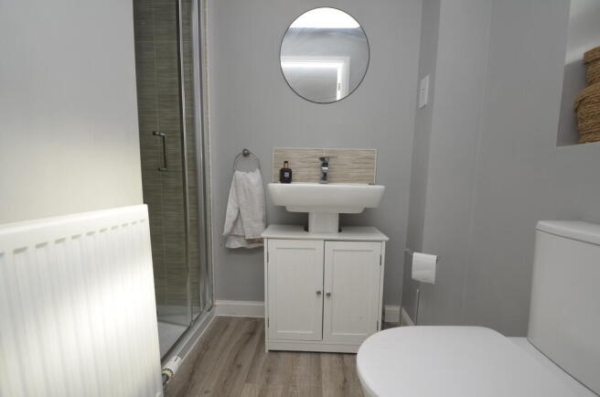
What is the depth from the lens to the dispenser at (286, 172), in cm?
138.1
